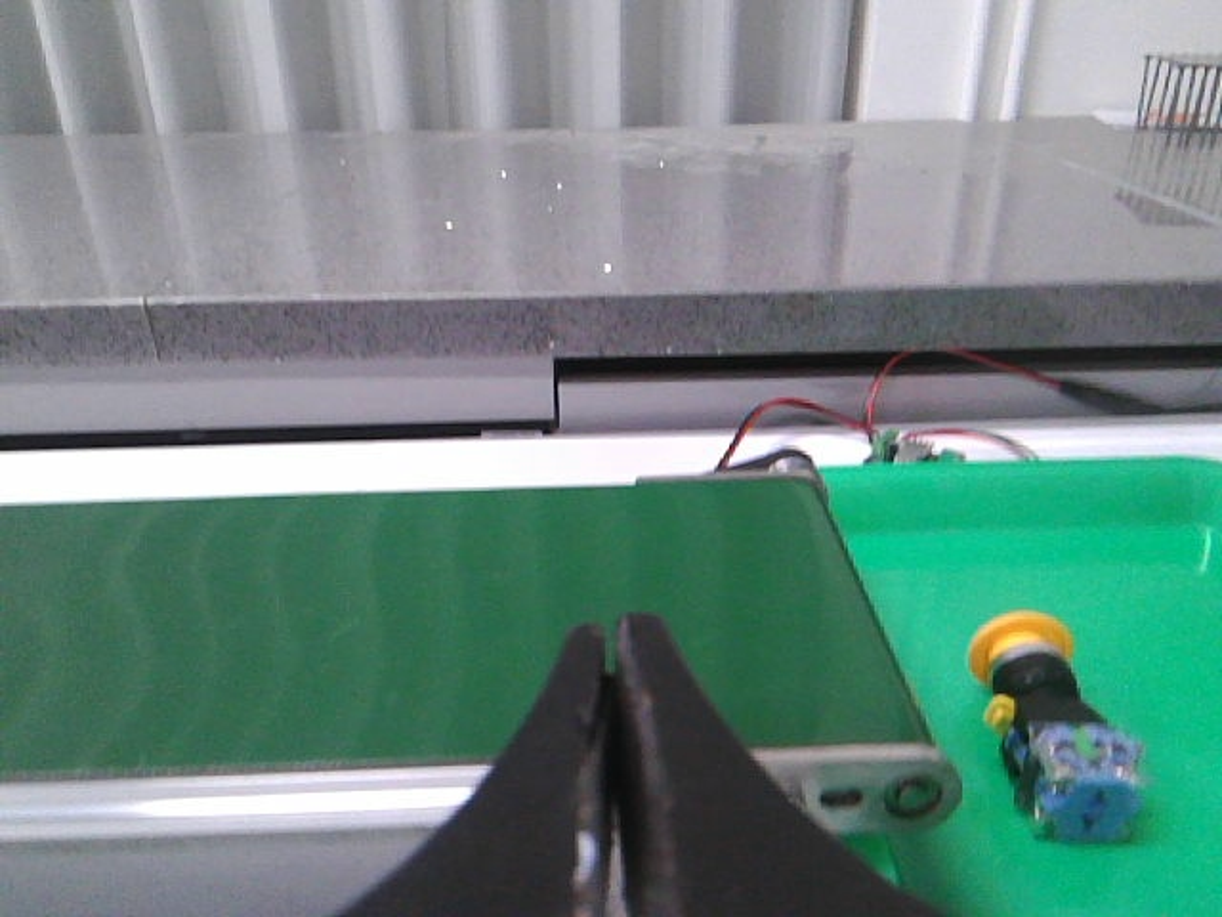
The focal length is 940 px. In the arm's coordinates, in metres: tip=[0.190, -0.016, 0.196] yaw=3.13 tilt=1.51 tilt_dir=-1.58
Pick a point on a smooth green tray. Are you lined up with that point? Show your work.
Smooth green tray: at (1146, 537)
Spot straight below the gripper: below the image
Error right in the image ≈ 0.255 m
Error up in the image ≈ 0.313 m
Image right, in the arm's axes = (cos(yaw), sin(yaw)) = (cos(3.13), sin(3.13)) = (-1.000, 0.012)
Image up, in the arm's axes = (-sin(yaw), cos(yaw)) = (-0.012, -1.000)
Move = error right × image right + error up × image up = 0.255 × (-1.000, 0.012) + 0.313 × (-0.012, -1.000) = (-0.259, -0.310) m
Target = tip + move = (0.190, -0.016) + (-0.259, -0.310) = (-0.069, -0.326) m
Distance to move = √((-0.259)² + (-0.310)²) = 0.404 m
Lined up (within 0.02 m)? 0.404 ≥ 0.02, so no
